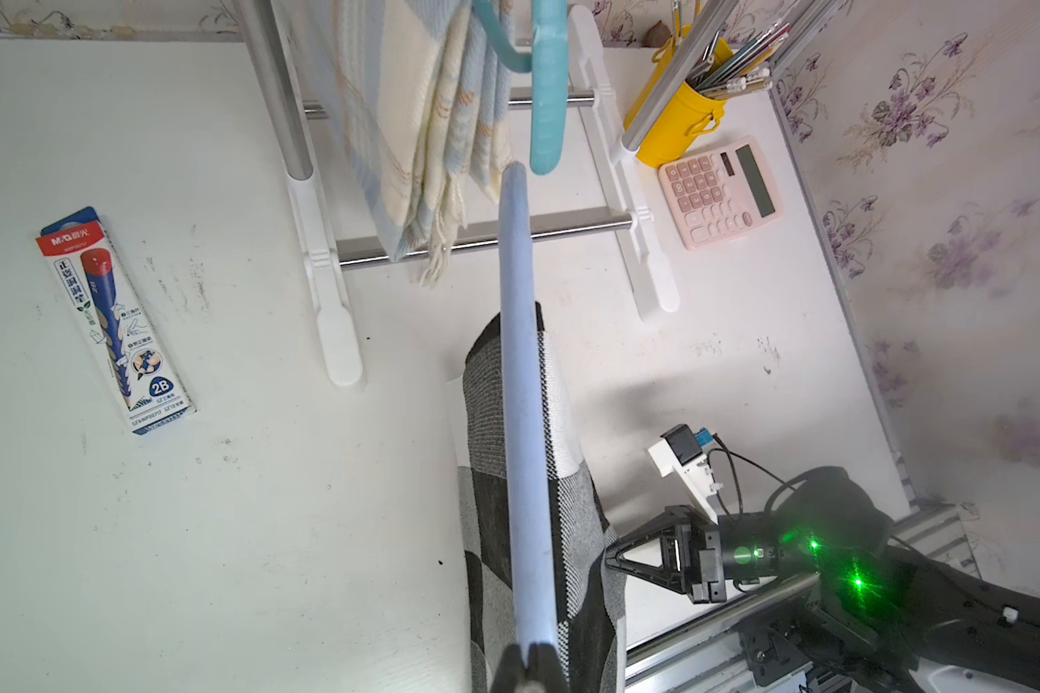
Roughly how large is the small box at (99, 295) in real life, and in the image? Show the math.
True size ≈ 19.6 cm
Opposite edges: (61, 220), (164, 423)
Apparent size = sqrt((164 - 61)^2 + (423 - 220)^2) = 228 px
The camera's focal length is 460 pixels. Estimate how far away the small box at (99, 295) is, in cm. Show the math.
Depth = focal length * true size / apparent size = 460 * 19.6 / 228 = 39.5 cm
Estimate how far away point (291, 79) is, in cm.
33.4
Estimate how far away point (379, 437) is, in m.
0.461
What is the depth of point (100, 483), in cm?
39.1
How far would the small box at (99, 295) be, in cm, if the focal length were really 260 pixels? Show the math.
Depth = focal length * true size / apparent size = 260 * 19.6 / 228 = 22.4 cm
